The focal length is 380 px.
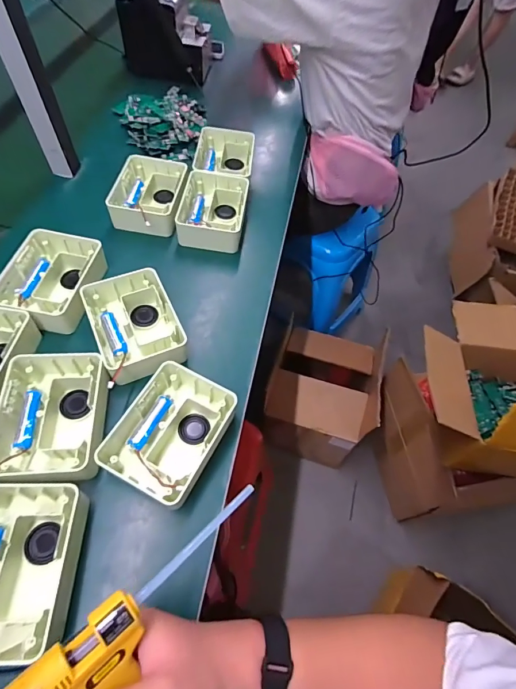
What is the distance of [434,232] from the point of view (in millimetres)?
2081

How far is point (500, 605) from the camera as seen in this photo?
97.3 cm

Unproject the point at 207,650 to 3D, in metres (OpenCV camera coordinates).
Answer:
(-0.041, 0.245, 0.301)

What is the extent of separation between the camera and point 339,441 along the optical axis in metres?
1.000

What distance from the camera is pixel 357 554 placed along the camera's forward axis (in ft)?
3.578

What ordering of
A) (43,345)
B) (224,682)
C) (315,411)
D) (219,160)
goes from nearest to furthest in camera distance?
1. (224,682)
2. (43,345)
3. (219,160)
4. (315,411)

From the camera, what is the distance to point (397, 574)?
0.942 m

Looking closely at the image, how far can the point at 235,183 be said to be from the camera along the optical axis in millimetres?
682

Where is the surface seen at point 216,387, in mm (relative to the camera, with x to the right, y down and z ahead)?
(-50, 53, 462)

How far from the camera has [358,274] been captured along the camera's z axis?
146.2cm

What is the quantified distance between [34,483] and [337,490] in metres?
0.960

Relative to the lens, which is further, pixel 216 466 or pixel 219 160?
pixel 219 160

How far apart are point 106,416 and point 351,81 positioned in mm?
762

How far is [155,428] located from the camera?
44.7 cm

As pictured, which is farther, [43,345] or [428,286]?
[428,286]

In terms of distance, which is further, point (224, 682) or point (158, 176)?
point (158, 176)

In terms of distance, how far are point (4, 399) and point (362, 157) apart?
0.799 metres

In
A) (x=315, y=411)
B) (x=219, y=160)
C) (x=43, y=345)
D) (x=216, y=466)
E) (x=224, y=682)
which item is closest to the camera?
(x=224, y=682)

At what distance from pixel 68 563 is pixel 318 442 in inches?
30.05

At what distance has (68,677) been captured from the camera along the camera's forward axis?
246 mm

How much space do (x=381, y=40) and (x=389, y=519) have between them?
1.166 meters

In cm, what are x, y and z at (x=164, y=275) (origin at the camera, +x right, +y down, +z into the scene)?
(-16.5, -12.2, 66.5)

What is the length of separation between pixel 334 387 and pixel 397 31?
2.513 ft
